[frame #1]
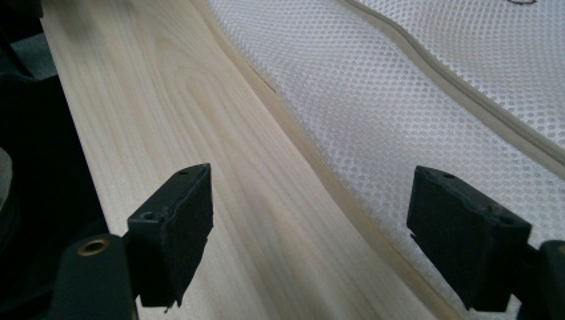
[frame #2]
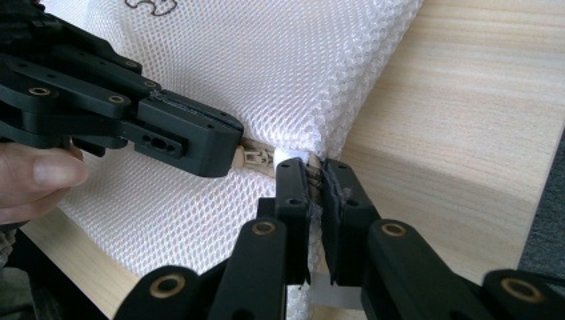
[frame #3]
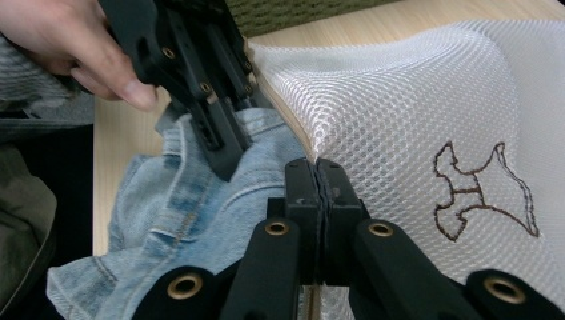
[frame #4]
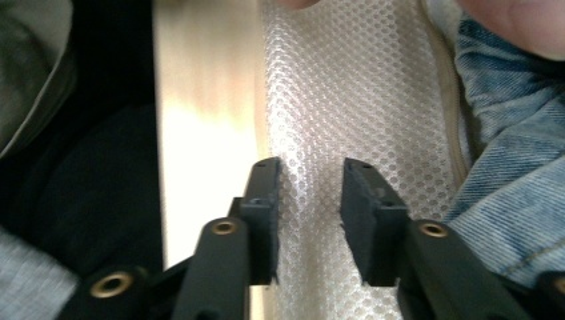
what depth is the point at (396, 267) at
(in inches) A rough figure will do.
3
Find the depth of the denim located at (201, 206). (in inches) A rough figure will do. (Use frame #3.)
6
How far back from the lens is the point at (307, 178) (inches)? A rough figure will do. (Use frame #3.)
4
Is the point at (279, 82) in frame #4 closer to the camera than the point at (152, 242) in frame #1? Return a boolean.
false
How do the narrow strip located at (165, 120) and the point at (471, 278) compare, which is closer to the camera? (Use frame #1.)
point at (471, 278)
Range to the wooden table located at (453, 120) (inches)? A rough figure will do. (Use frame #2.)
5
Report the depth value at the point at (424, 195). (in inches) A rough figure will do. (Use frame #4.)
4
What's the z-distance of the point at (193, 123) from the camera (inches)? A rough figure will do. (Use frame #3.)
6
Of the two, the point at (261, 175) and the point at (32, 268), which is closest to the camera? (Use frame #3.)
point at (261, 175)
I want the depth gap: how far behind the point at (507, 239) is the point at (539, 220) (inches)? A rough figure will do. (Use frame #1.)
2
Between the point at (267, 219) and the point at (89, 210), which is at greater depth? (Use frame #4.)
point at (89, 210)
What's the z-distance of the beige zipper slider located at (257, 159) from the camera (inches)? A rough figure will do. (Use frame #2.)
5
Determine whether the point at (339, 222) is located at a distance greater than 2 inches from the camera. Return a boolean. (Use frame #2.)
true
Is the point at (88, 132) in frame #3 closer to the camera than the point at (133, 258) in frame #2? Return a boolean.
false
